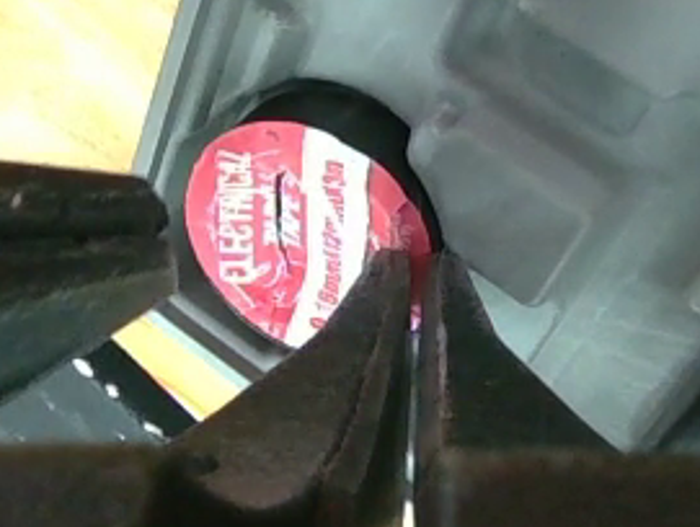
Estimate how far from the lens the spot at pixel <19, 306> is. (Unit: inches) The spot at pixel <19, 306> sits about 4.4 inches away.
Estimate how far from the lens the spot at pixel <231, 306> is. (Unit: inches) The spot at pixel <231, 306> sits about 6.7 inches away.
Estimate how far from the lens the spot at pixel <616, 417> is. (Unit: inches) The spot at pixel <616, 417> sits about 6.2 inches away.
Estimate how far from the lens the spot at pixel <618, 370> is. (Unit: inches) The spot at pixel <618, 370> sits about 6.1 inches away.
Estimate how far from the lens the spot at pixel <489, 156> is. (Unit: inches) The spot at pixel <489, 156> sits about 5.4 inches away.
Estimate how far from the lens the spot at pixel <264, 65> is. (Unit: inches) The spot at pixel <264, 65> sits about 5.9 inches away.
